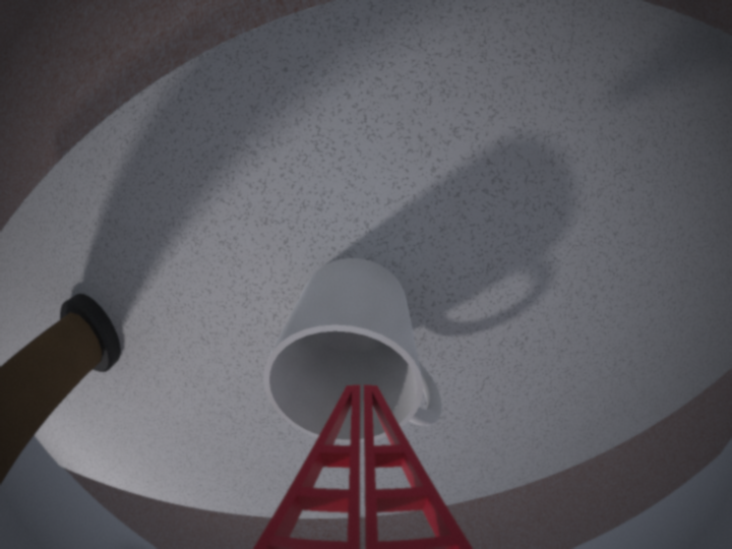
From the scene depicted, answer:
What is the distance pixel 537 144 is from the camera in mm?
177

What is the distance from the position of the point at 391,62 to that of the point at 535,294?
0.195 m

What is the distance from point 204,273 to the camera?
0.217 m

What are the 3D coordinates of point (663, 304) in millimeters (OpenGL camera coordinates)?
(310, -31, -216)

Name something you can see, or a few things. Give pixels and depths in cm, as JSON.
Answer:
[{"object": "mug", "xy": [349, 356], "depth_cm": 22.7}]

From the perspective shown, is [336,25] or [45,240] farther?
[45,240]

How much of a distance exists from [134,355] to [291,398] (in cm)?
22.1

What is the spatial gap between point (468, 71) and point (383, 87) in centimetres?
5.7

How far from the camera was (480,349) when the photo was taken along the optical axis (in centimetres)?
23.4

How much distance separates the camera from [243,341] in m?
0.238

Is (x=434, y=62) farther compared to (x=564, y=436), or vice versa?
(x=564, y=436)

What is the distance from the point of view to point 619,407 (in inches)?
10.48

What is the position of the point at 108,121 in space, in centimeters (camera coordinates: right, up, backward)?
(-21.5, 12.7, -17.2)

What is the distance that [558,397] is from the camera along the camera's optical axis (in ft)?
0.836

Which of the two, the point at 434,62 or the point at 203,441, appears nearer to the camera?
the point at 434,62

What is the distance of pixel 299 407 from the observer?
0.526ft

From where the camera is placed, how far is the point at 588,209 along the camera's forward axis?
0.190 meters

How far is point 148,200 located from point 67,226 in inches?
5.06
